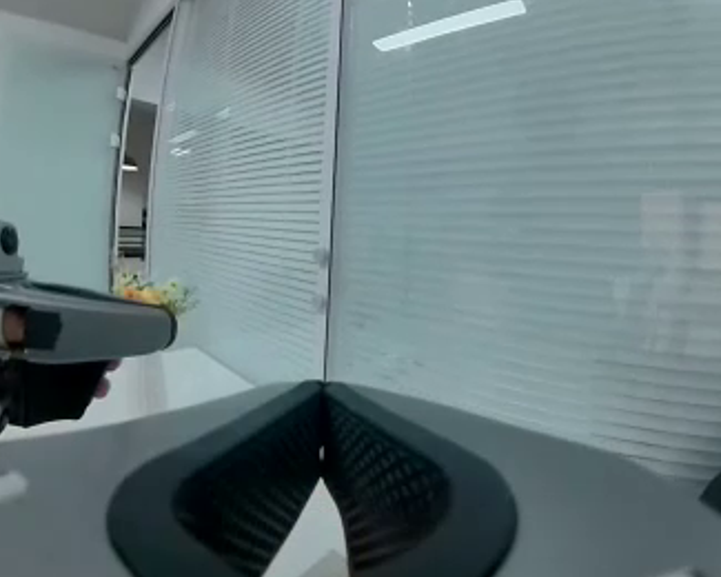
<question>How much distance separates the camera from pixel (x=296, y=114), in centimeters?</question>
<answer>around 73.0 centimeters</answer>
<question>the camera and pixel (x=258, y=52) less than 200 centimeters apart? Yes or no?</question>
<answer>yes</answer>
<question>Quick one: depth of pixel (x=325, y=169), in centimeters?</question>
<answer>around 67.8 centimeters</answer>
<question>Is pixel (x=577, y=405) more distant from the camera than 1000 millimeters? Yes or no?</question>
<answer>no</answer>
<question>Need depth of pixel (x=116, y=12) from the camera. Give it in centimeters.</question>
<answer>around 148.3 centimeters</answer>
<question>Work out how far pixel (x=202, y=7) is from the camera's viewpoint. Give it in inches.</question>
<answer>around 40.9 inches</answer>
